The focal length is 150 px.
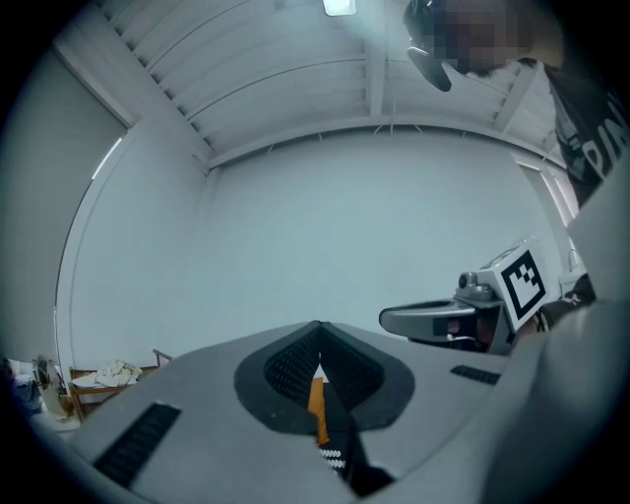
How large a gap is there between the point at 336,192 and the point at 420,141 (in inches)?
45.36

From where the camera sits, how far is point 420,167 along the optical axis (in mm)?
1059

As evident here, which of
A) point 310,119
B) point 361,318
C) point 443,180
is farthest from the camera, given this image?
point 310,119

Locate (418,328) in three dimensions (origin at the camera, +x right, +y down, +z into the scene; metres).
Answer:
(0.102, 0.077, 0.122)

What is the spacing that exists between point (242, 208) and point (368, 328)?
4.588ft

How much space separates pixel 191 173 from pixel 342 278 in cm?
185.1

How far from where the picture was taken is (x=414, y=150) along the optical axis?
3.689ft

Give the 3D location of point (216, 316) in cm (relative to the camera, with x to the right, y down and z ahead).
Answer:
(-80.4, 52.2, 99.8)

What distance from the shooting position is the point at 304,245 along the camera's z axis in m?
1.042

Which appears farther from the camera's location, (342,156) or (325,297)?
(342,156)

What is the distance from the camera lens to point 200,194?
1364 millimetres

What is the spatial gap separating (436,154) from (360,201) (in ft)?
3.376

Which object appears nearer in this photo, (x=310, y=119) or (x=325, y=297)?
(x=325, y=297)

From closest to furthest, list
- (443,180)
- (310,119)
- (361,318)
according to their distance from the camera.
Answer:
(361,318), (443,180), (310,119)

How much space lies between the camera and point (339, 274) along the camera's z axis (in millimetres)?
945

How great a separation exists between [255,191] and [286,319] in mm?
1156

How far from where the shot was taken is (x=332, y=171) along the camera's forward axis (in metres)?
1.198

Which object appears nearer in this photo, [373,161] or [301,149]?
[373,161]

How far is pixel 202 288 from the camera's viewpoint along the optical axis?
1091 mm

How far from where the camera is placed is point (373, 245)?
0.957 meters

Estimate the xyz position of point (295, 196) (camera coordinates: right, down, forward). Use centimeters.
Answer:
(-17.5, -45.7, 118.6)

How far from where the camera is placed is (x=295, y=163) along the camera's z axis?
130.8 cm

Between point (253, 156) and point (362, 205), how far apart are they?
1.410 m
